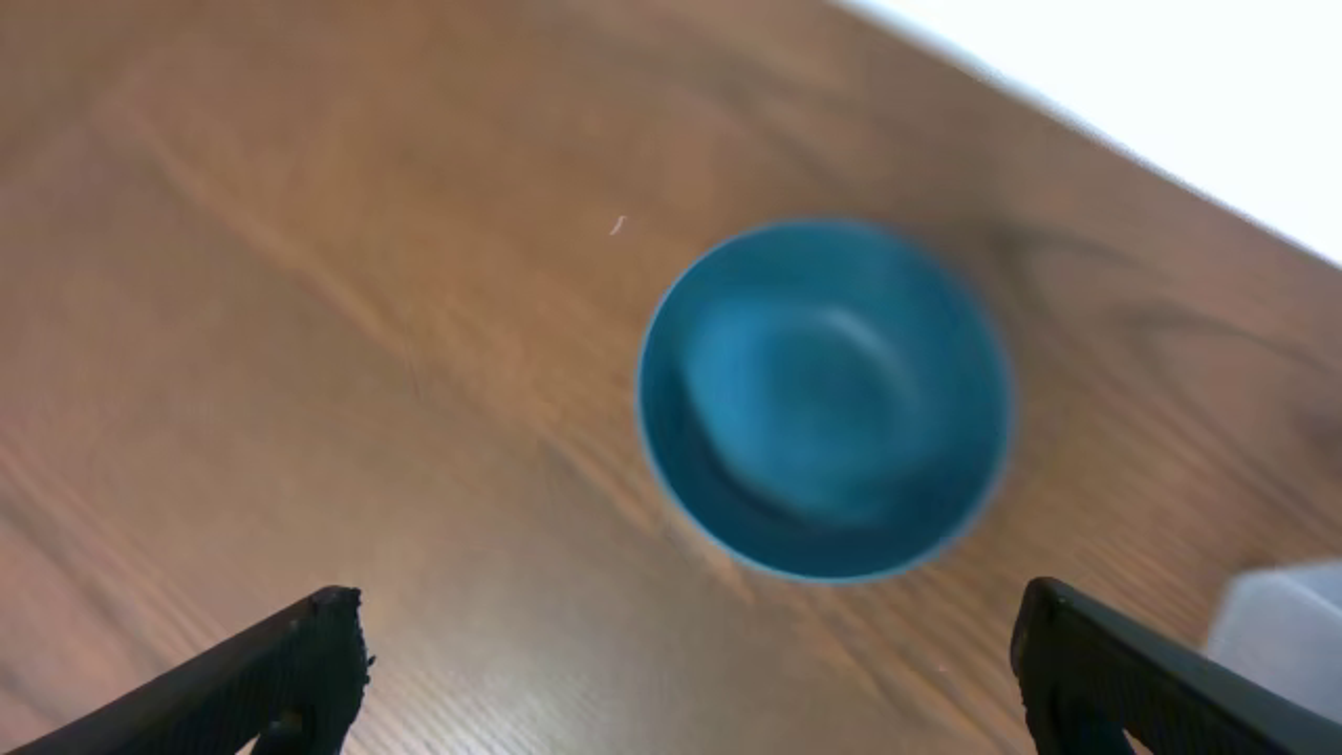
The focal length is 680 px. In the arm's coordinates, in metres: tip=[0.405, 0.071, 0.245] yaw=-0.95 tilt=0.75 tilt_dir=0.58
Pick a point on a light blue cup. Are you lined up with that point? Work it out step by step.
Light blue cup: pixel (827, 376)
Going straight down, the gripper lands at: (656, 591)
Offset right in the image ~ 0.092 m
Offset up in the image ~ 0.113 m
Image right, in the arm's axes = (cos(yaw), sin(yaw)) = (cos(-0.95), sin(-0.95)) = (0.582, -0.813)
Image up, in the arm's axes = (-sin(yaw), cos(yaw)) = (0.813, 0.582)
Move = offset right * image right + offset up * image up = 0.092 * (0.582, -0.813) + 0.113 * (0.813, 0.582) = (0.145, -0.009) m
Goal = tip + move = (0.405, 0.071) + (0.145, -0.009) = (0.550, 0.062) m
Length of the move = sqrt(0.145**2 + (-0.009)**2) = 0.145 m
Lined up (within 0.02 m)? 0.145 >= 0.02, so no
